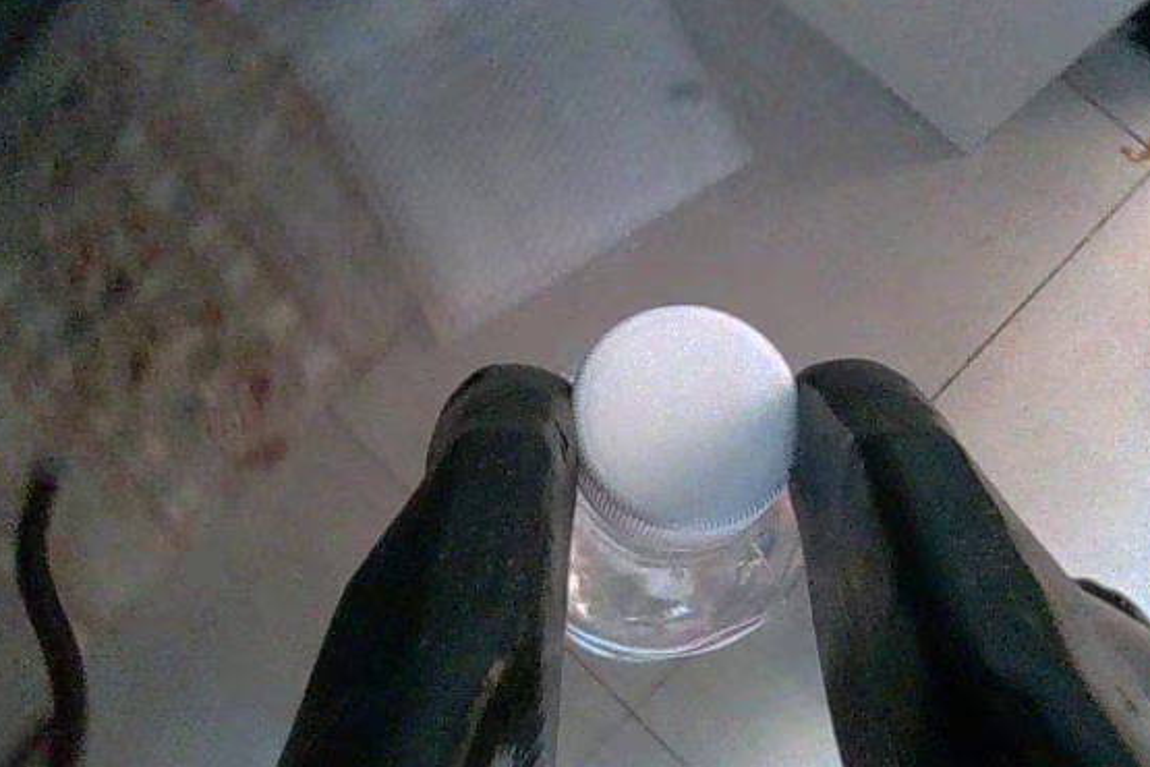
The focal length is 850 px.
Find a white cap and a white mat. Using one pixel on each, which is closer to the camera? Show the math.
White cap: at (686, 409), depth ≈ 9.5 cm
White mat: at (512, 81), depth ≈ 68.2 cm
Compare the depths: 9.5 < 68.2
Closer: white cap
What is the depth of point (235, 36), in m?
0.729
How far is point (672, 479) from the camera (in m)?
0.092
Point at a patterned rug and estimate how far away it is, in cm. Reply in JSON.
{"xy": [141, 268], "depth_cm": 73.8}
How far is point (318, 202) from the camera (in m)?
0.708
